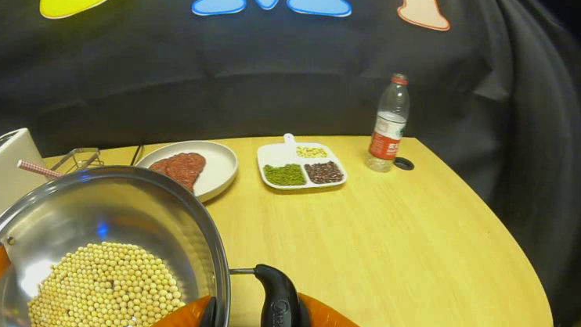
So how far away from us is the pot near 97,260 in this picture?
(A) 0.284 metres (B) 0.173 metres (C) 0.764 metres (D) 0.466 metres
B
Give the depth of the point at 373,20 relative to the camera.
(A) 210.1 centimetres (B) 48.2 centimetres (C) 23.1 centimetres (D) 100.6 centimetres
B
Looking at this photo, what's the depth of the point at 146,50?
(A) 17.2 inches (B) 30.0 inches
A
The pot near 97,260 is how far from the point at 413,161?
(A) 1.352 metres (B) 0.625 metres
B
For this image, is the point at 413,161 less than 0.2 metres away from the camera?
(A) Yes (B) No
B
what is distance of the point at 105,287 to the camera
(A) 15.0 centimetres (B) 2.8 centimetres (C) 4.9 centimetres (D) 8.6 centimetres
A
